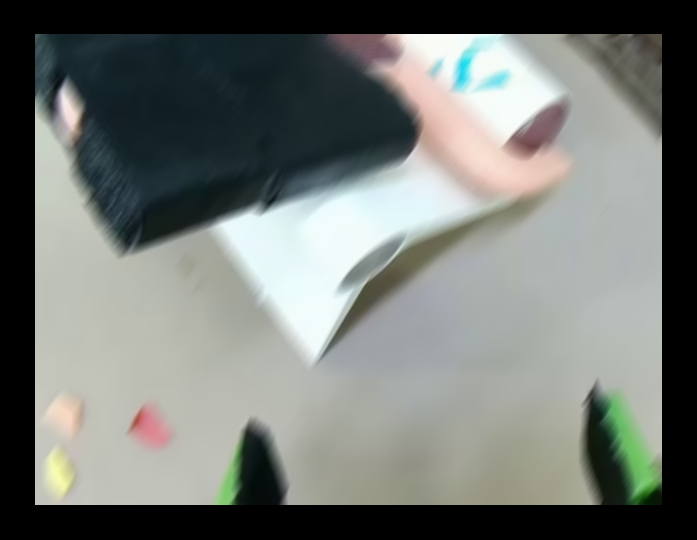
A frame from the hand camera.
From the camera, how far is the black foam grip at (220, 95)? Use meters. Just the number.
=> 0.123
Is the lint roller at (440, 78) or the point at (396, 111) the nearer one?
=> point at (396, 111)
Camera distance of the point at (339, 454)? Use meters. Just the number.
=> 0.241
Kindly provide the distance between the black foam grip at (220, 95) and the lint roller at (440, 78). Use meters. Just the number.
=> 0.088
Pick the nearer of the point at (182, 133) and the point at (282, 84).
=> point at (182, 133)
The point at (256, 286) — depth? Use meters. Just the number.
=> 0.258
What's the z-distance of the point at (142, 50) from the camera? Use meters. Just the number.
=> 0.122
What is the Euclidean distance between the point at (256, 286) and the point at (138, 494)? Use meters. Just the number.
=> 0.126
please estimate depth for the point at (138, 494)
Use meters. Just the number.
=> 0.263
